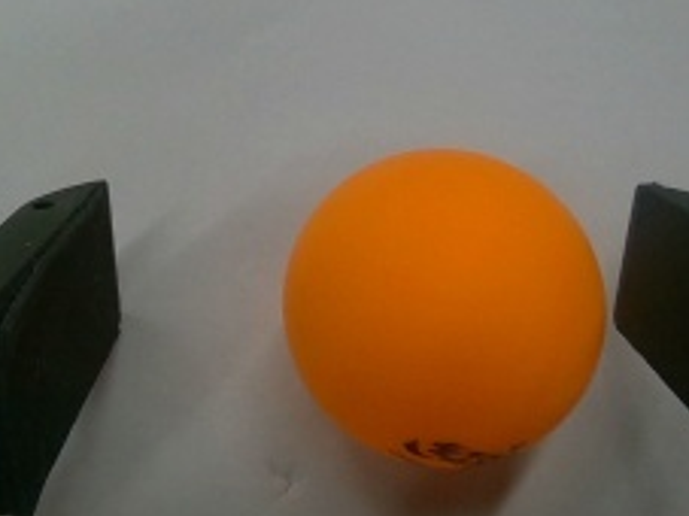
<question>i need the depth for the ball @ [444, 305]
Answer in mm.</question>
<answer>71 mm</answer>
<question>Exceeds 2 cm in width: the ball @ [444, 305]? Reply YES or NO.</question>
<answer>YES</answer>
